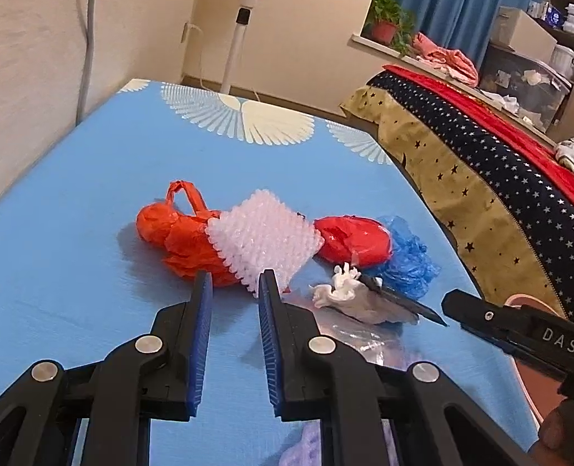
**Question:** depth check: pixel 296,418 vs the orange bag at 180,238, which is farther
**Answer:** The orange bag at 180,238.

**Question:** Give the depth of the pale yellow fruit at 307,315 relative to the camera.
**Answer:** I can't see the pale yellow fruit here.

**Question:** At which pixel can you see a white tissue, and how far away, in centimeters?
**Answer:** 338,290, 24.1 centimeters

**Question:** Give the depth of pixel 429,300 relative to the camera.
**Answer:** ~31.2 centimeters.

